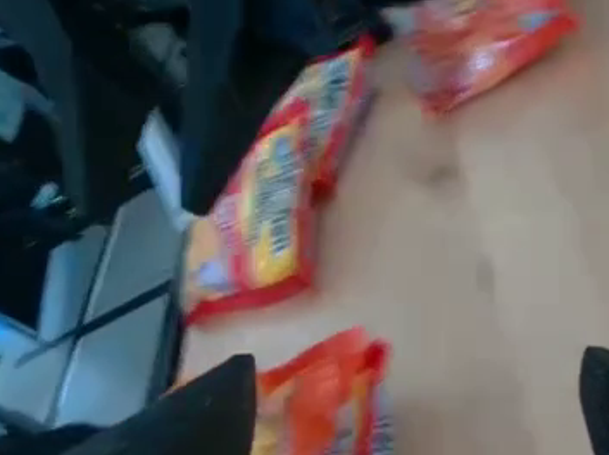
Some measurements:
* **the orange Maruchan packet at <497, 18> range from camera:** 0.348 meters.
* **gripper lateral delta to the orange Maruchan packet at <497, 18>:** 0.072 meters to the right.
